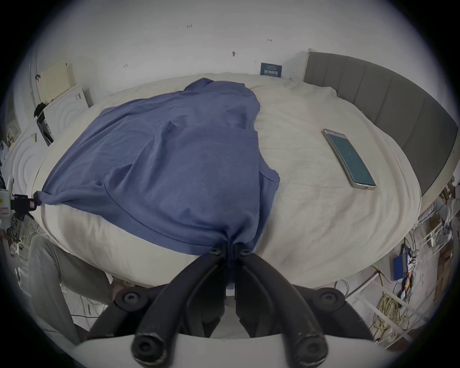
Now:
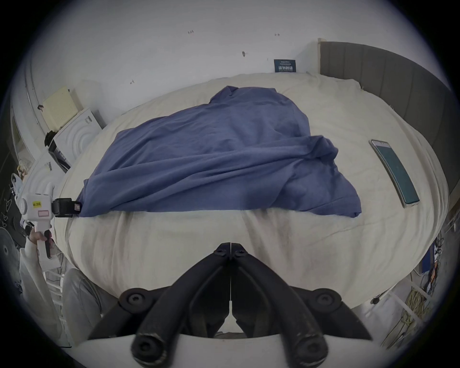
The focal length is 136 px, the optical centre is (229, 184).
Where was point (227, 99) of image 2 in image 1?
[200, 88]
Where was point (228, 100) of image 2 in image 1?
[200, 89]
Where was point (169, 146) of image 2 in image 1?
[141, 120]
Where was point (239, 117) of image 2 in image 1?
[202, 102]
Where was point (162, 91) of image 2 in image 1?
[151, 78]
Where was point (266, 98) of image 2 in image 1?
[232, 90]
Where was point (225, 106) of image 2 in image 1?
[196, 93]
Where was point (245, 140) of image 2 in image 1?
[198, 116]
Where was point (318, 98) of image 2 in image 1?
[284, 95]
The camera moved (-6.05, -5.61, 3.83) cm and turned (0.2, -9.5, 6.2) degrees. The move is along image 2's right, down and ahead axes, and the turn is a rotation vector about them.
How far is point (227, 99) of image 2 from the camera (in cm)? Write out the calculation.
Match in image 1: (200, 88)
Lens distortion: too large to triangulate
Depth by eye ≈ 33.9 cm
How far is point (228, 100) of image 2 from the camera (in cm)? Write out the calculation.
Match in image 1: (200, 89)
Lens distortion: too large to triangulate
Depth by eye ≈ 33.6 cm
